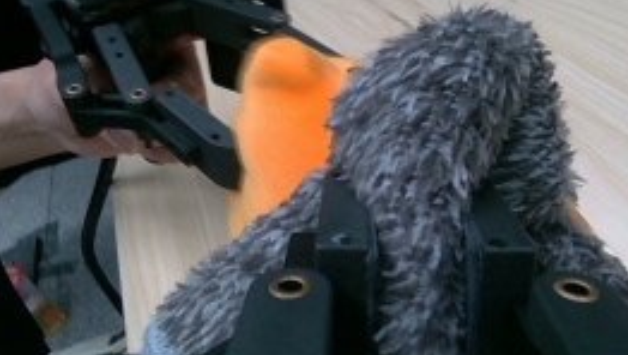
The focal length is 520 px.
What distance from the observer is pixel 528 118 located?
9.2 cm

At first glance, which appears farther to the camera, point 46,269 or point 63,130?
point 46,269

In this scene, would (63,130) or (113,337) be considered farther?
(113,337)

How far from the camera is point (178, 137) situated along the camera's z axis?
0.19 metres

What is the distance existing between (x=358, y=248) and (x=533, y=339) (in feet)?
0.08

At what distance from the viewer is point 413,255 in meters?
0.08

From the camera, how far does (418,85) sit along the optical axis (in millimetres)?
87

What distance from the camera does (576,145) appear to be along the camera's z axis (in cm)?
28.1

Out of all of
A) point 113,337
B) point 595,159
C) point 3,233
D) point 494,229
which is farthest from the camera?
point 3,233

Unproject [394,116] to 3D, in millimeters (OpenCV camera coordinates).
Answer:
(14, -10, 87)

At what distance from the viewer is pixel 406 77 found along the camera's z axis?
0.09 m

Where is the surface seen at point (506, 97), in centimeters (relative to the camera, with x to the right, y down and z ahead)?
(3.4, -1.4, 8.8)

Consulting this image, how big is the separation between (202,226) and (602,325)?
0.944 ft

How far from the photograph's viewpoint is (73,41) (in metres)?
0.22

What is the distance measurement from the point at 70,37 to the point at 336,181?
171 mm

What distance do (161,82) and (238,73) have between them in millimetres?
36

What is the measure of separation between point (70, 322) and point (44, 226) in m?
0.42

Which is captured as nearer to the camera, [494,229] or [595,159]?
[494,229]

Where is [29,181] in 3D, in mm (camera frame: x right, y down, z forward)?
(-934, 11, 1784)

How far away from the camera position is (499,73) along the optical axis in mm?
88

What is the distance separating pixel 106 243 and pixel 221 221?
1213mm

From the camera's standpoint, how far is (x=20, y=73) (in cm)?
31.1

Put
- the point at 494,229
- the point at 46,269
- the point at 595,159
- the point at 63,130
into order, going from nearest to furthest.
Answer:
the point at 494,229 < the point at 595,159 < the point at 63,130 < the point at 46,269
